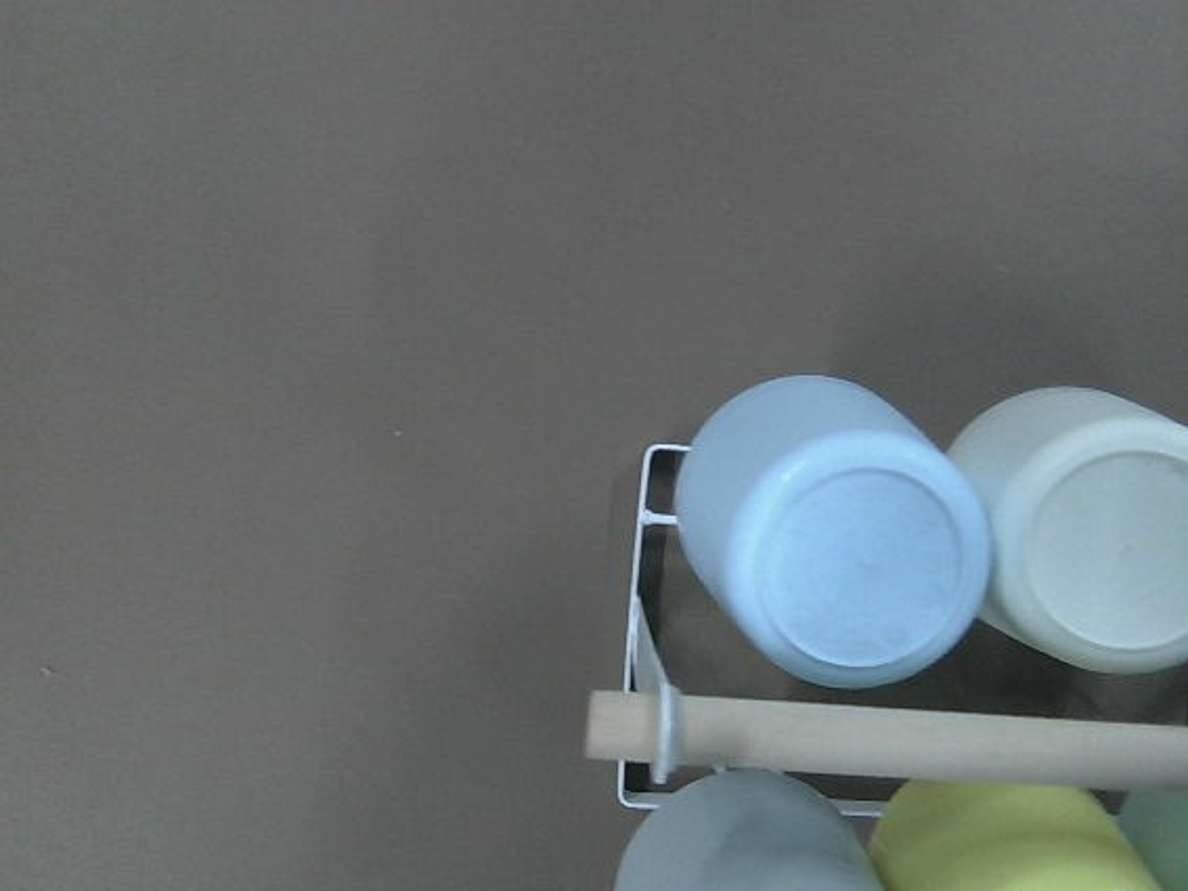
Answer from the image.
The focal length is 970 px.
the blue cup near (849, 535) how wide
Report lengths in m.
0.065 m.
How far back from the lens is the blue cup near (849, 535), in m?
0.236 m.
length the blue cup near (849, 535) please
Report lengths in m.
0.092 m.
